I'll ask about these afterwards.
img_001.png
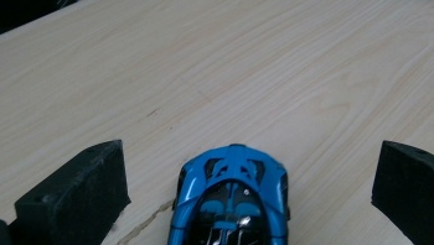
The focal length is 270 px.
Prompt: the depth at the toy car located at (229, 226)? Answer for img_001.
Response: about 0.137 m

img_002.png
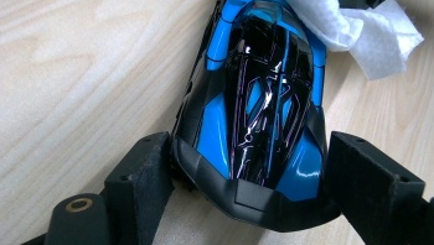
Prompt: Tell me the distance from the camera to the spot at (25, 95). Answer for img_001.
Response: about 0.273 m

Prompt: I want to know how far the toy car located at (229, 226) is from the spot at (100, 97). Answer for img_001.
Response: about 0.185 m

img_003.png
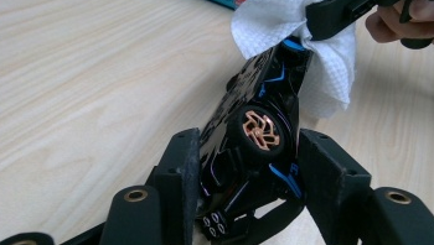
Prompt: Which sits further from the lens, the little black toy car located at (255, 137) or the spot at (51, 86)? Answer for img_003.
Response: the spot at (51, 86)

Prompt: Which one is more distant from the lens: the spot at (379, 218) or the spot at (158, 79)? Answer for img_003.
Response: the spot at (158, 79)

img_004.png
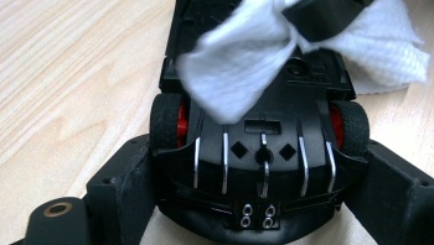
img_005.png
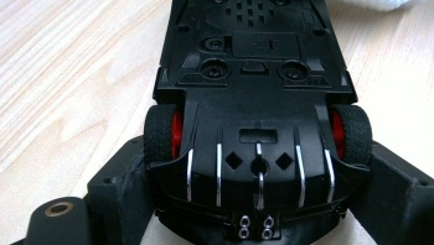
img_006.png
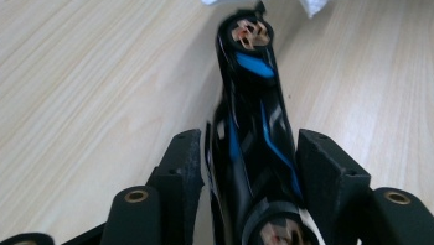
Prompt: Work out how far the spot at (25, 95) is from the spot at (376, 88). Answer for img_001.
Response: about 0.328 m

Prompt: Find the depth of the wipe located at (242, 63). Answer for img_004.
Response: about 0.076 m

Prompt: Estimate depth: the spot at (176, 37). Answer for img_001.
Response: about 0.303 m

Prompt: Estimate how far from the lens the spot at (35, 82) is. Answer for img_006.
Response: about 0.200 m

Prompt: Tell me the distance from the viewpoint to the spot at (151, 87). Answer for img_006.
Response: about 0.193 m

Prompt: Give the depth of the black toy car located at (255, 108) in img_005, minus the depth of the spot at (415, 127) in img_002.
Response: -0.109 m

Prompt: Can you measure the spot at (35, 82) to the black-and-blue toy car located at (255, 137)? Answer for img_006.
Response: about 0.187 m

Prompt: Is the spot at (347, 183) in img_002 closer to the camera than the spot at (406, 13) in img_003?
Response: yes

